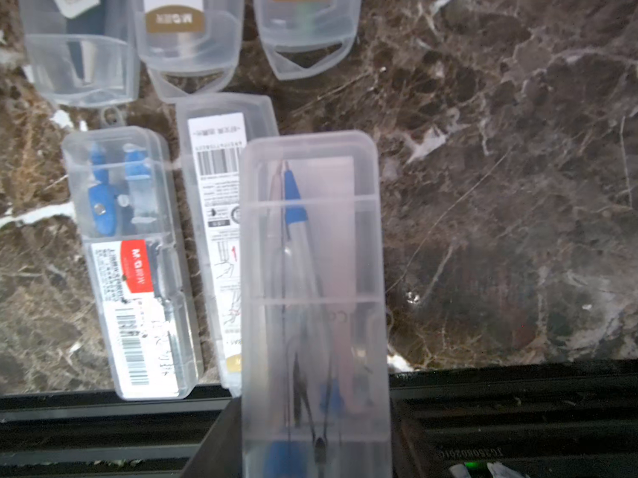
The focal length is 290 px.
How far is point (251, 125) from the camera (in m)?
0.120
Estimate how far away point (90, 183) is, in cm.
13.0
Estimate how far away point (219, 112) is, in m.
0.120
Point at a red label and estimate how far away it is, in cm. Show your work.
Location: (133, 249)
Opposite edges: (131, 240), (140, 292)
Apparent size = sqrt((140 - 131)^2 + (292 - 240)^2) = 53 px
Actual size: about 2.3 cm
Depth = focal length * actual size / apparent size = 290 * 2.3 / 53 = 12.6 cm
